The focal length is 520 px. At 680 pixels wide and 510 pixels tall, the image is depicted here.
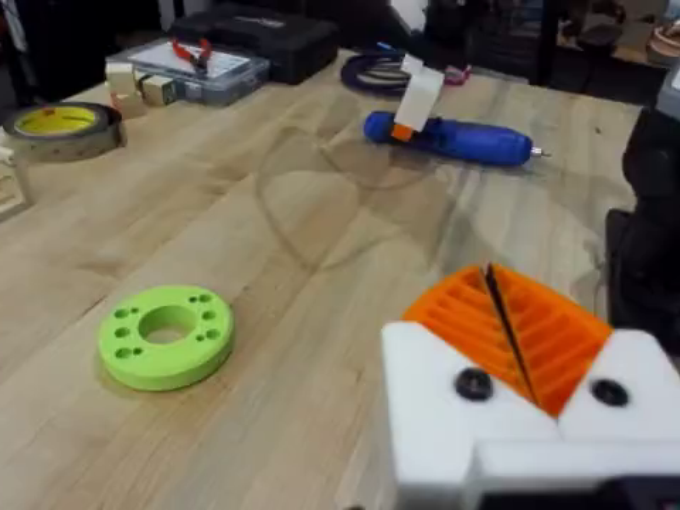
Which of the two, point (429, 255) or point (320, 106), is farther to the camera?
point (320, 106)

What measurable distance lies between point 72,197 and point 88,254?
10.2 centimetres

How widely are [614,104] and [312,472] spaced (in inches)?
31.43

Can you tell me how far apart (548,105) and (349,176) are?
41.4 cm

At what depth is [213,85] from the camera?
69.5cm

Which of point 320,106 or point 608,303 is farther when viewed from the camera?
point 320,106

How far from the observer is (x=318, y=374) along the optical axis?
1.173 feet

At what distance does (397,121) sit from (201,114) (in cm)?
27.5

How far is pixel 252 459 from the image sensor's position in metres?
0.305

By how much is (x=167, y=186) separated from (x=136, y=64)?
0.964 ft

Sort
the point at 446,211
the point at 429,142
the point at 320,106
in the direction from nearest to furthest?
1. the point at 446,211
2. the point at 429,142
3. the point at 320,106

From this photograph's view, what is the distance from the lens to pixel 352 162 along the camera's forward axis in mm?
612

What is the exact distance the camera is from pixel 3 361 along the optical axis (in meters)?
0.355

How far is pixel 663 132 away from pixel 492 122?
38.8 centimetres

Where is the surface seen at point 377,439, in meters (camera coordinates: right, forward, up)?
(0.024, 0.319, -0.115)

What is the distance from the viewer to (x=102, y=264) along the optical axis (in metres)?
0.441

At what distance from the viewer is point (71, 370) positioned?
1.154 feet

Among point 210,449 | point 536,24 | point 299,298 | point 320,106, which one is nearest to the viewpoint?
point 210,449

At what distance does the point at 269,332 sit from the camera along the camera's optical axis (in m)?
0.387

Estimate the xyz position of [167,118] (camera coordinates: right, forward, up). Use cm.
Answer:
(-22.2, 67.9, 17.7)

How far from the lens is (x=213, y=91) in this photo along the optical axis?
0.700 metres

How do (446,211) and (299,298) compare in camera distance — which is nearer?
(299,298)

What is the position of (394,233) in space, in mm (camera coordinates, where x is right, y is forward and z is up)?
(53, 501, 21)
